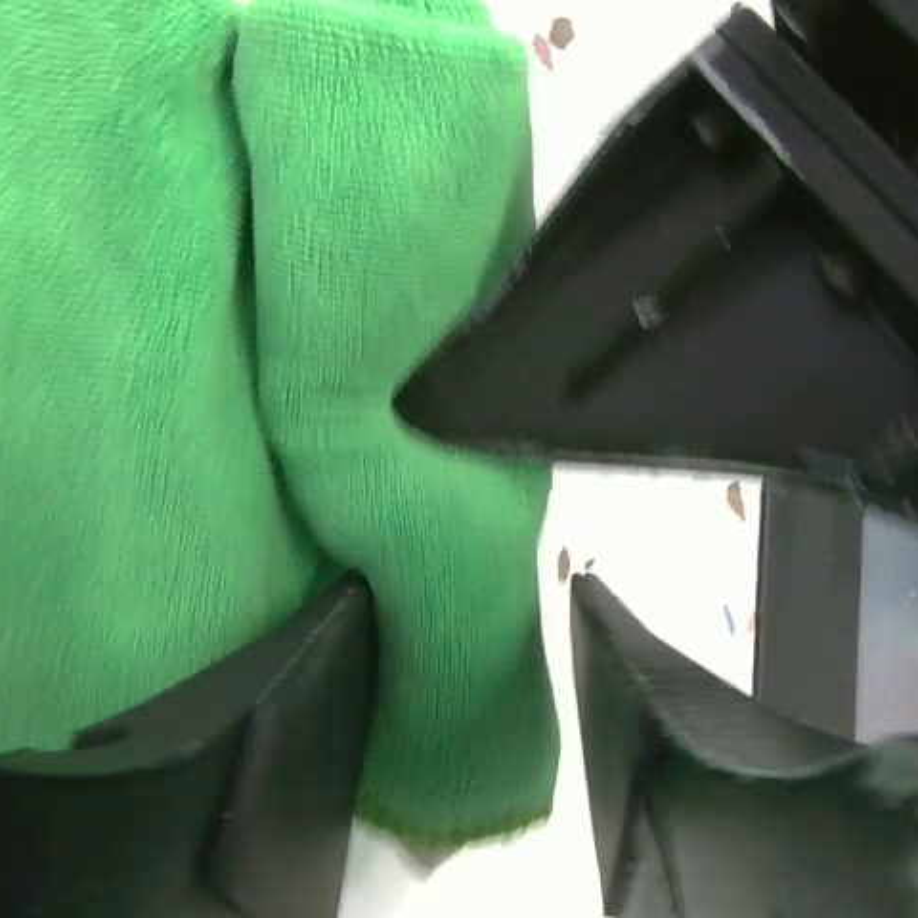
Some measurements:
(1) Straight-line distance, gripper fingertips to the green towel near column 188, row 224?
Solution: 8.3 centimeters.
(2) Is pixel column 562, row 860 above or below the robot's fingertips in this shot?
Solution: Below.
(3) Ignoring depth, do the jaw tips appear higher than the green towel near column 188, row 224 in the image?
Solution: No.
